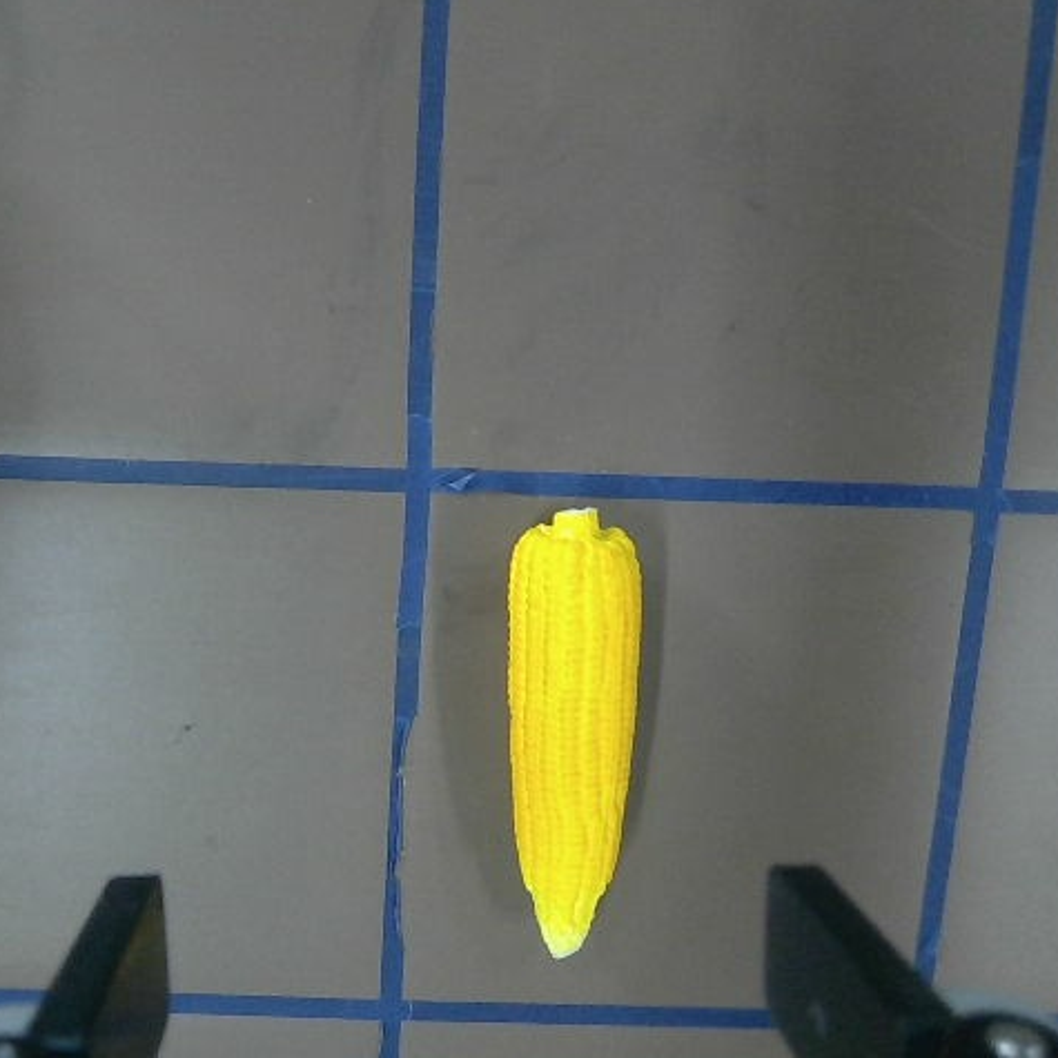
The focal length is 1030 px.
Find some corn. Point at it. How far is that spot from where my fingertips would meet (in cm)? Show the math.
Where the fingertips would meet: at (460, 899), depth ≈ 16.0 cm
Corn: at (573, 584), depth ≈ 38.5 cm
Forward = object depth - fingertip depth = 38.5 - 16.0 = 22.5 cm
Right of the fingertips ≈ 5.9 cm
Down from the fingertips ≈ -3.6 cm
Distance = √(forward² + right² + down²) = √(22.5² + 5.9² + (-3.6)²) = 23.5 cm
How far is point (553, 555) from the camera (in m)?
0.387
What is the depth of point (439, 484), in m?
0.421
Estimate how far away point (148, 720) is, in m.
0.435
